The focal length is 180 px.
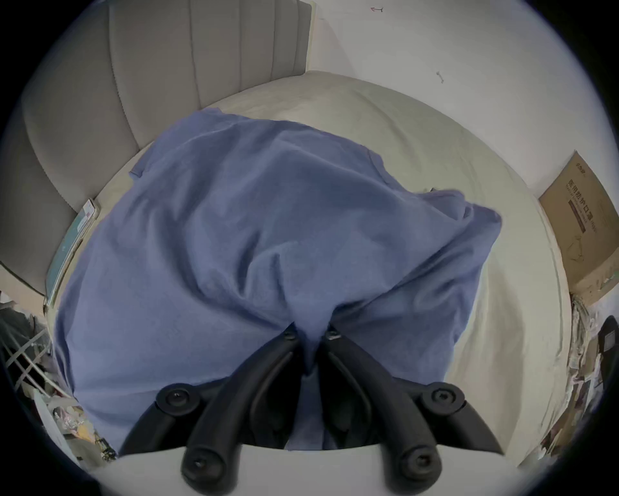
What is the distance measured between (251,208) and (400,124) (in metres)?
0.361

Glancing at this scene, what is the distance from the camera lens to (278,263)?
0.114 meters

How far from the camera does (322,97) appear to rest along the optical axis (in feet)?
1.066

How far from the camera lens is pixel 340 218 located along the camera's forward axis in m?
0.129

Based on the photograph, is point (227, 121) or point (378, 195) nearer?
point (378, 195)

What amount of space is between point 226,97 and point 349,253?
482mm

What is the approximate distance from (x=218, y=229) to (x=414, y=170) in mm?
246

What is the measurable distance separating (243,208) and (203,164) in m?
0.078

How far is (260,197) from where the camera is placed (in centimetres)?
13.9

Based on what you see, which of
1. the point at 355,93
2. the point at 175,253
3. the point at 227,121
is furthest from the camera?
the point at 355,93

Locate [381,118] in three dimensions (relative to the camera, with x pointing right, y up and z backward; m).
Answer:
(0.146, 0.266, -0.294)

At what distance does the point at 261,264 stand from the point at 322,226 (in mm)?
49

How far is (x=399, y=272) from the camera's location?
119 mm

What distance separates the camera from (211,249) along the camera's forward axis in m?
0.120

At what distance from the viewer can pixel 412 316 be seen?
121 mm

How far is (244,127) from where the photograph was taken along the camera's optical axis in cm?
17.4

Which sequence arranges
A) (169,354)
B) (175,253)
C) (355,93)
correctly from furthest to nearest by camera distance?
(355,93)
(175,253)
(169,354)

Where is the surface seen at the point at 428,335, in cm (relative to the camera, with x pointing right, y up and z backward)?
(9.3, -6.8, -11.3)

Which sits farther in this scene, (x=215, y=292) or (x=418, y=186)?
(x=418, y=186)

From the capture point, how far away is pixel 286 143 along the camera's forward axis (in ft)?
0.527

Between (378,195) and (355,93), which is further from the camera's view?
(355,93)

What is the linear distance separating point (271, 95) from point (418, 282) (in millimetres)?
453

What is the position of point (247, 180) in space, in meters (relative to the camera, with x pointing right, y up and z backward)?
(-0.053, 0.058, -0.143)
